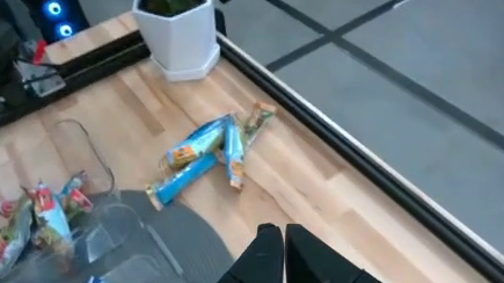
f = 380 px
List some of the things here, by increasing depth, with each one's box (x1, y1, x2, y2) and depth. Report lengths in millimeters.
blue candy bar: [146, 153, 218, 210], 536 mm
blue candy bar: [224, 116, 244, 190], 555 mm
blue candy bar: [163, 116, 228, 169], 571 mm

